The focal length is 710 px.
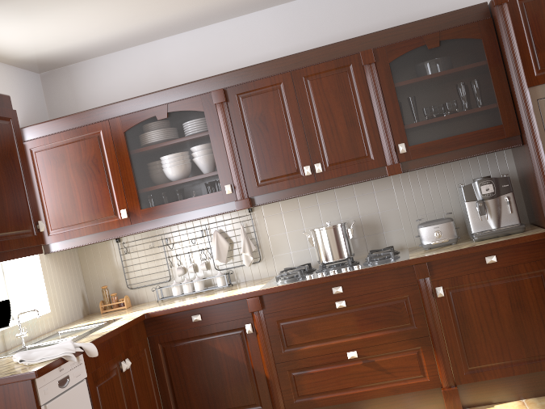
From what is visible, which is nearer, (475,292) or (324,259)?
(475,292)

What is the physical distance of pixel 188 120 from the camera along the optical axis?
4052 millimetres

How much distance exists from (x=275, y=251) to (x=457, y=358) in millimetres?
1281

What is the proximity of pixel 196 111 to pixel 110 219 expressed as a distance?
2.68 feet

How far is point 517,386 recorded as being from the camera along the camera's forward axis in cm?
370

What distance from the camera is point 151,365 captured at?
13.0 ft

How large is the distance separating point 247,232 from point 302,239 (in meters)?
0.35

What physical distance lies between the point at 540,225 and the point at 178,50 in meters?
2.40

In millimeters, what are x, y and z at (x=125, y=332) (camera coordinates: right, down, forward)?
(-769, 669, 3732)

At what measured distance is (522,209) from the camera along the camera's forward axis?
4.19 meters

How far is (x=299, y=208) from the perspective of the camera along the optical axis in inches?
174

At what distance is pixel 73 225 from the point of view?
165 inches

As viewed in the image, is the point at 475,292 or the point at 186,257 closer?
the point at 475,292

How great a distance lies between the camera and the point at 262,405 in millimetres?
3906

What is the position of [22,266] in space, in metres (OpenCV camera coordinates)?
(-1.48, 0.37, 4.19)

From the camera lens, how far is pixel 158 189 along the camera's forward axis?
409 cm

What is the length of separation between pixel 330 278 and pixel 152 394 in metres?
1.16

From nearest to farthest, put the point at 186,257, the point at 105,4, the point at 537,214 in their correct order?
1. the point at 105,4
2. the point at 537,214
3. the point at 186,257

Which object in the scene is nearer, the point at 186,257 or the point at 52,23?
the point at 52,23

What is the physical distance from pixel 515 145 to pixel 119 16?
224cm

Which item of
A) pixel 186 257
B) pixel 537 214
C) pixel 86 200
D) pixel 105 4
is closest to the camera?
pixel 105 4

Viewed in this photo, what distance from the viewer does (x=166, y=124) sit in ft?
13.4

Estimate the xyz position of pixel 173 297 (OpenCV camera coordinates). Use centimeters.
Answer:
(-61, 57, 443)
